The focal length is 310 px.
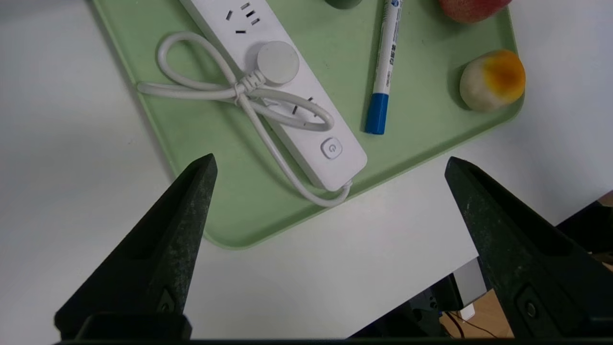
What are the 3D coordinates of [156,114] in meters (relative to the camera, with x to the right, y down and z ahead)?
(-0.120, -0.048, 0.247)

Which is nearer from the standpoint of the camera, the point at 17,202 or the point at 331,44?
the point at 17,202

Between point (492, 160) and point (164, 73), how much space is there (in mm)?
357

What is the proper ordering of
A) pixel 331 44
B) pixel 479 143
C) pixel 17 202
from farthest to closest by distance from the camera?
pixel 479 143
pixel 331 44
pixel 17 202

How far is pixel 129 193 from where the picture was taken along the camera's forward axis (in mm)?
247

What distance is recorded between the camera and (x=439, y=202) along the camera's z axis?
342 mm

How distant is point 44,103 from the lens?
0.23 metres

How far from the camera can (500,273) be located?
3.52 inches

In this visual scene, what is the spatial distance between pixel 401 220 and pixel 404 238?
0.02 m

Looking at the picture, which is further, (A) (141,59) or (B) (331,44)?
(B) (331,44)

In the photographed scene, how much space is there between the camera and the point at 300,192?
263 mm

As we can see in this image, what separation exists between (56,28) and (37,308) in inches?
8.29

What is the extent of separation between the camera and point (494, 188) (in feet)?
0.32

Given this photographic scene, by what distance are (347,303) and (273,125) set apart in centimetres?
19.6

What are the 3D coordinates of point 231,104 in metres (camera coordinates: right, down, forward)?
(-0.064, -0.060, 0.264)

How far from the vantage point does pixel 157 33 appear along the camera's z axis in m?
0.24

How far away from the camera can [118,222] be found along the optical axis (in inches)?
9.72

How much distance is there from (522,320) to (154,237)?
0.10m

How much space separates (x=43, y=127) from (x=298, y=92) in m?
0.19

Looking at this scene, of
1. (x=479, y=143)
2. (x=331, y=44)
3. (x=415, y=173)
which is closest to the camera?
(x=331, y=44)

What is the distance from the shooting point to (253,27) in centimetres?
23.5

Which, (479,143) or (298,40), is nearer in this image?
(298,40)

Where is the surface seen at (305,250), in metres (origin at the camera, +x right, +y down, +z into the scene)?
(-0.001, 0.073, 0.298)
